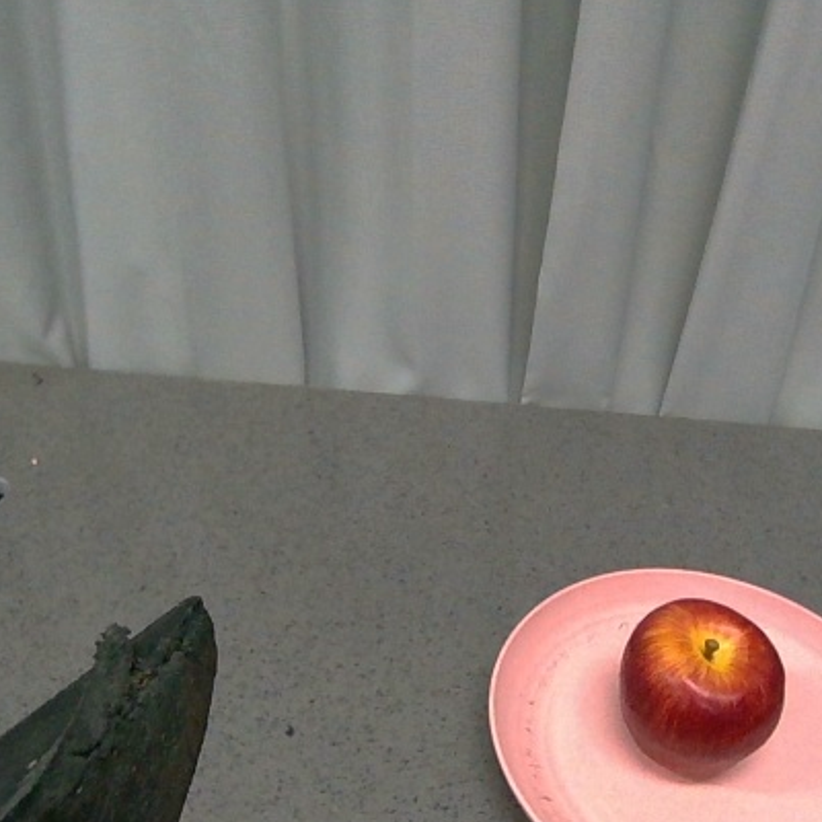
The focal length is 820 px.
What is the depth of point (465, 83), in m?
0.606
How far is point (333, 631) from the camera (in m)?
0.496
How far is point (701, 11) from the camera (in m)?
0.579
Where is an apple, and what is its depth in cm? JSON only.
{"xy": [701, 666], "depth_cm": 38.5}
